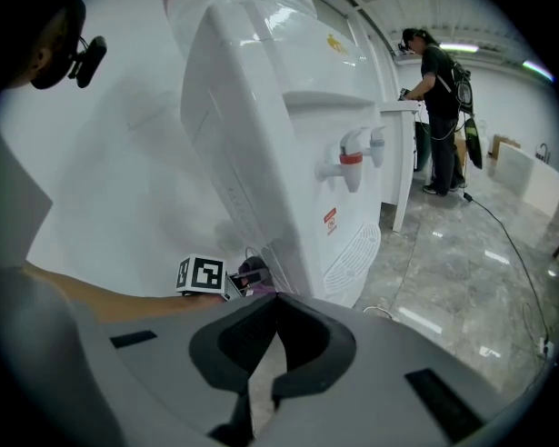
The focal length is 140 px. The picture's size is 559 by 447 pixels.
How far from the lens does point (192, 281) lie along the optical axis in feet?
0.630

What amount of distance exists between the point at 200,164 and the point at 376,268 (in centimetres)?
92.7

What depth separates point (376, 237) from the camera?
0.282 m

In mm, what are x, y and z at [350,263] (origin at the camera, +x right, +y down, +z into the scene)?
(147, 83, 260)

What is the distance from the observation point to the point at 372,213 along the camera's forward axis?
0.312 m

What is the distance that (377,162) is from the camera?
7.26 inches

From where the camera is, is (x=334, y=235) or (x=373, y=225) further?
(x=373, y=225)

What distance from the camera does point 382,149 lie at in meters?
0.168

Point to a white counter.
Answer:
(404, 108)

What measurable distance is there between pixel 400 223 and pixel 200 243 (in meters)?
1.117

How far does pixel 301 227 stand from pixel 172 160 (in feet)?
1.534

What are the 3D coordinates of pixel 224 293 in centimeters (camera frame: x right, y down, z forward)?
(-9.6, 12.0, 21.3)

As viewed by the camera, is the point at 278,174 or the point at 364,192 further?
the point at 364,192

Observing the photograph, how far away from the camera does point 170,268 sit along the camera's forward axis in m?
0.422

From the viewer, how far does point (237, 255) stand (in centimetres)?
57.2

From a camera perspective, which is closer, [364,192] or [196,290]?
[196,290]

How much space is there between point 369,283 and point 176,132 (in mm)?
1004

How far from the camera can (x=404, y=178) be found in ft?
1.910
